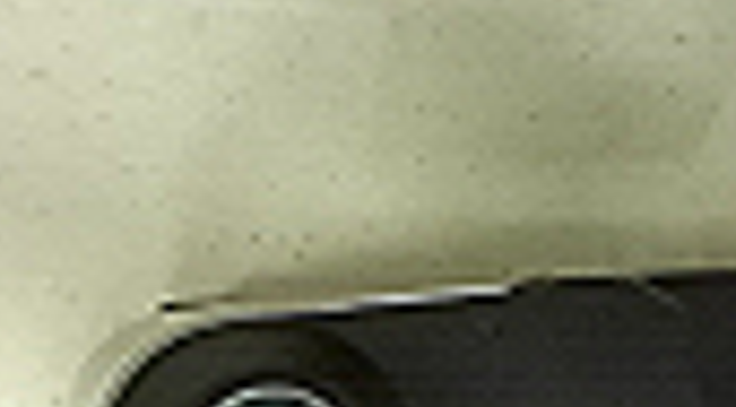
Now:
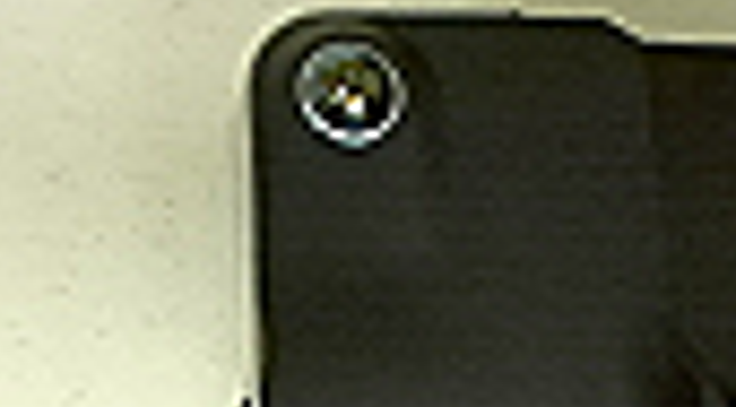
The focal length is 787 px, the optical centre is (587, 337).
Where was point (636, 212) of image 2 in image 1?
out of view
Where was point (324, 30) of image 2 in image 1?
[229, 367]
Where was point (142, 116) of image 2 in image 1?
out of view
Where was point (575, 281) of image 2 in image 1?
out of view
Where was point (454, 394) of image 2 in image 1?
out of view
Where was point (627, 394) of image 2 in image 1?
out of view
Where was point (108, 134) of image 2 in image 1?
out of view
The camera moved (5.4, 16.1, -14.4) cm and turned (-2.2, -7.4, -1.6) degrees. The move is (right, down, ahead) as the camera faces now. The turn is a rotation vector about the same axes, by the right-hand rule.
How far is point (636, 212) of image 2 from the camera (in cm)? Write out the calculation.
Match in image 1: out of view, so can't triangulate
Depth by eye ≈ 45.2 cm
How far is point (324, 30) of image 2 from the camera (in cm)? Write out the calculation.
Match in image 1: (229, 367)
Lens distortion: small
Without the rotation = (229, 367) rotated by (2.2, 7.4, 1.6) degrees = (345, 328)
Disparity in y = 328 − 30 = 298 px
Pixels from centre = 328 − 337 = -9 px
Depth = (focal length × move down − pixels from centre × move ahead) / disparity = (787 × 16.1 − (-9) × (-14.4)) / 298 = (12670.7 − 129.6) / 298 = 12541.1 / 298 = 42.1 cm
